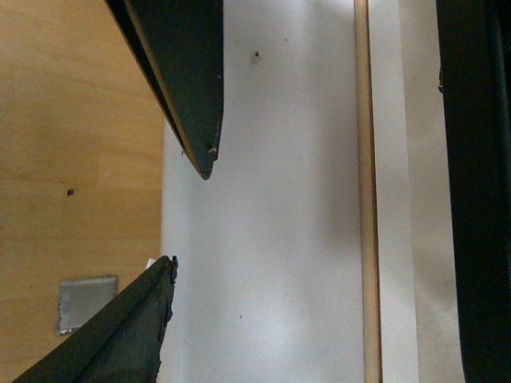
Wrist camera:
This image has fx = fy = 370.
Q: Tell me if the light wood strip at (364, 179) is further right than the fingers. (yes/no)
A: Yes.
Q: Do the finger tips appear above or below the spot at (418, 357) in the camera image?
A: In the camera image, the finger tips are above the spot at (418, 357).
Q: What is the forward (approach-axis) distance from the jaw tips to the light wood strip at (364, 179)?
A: The along-axis distance from the fingertips to the light wood strip at (364, 179) works out to 0.189m.
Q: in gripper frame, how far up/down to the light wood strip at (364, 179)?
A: The gripper's vertical error to the light wood strip at (364, 179), expressed in its own frame, is 0.086m down.
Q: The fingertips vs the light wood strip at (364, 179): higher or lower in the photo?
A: In the photo, the fingertips appear lower than the light wood strip at (364, 179).
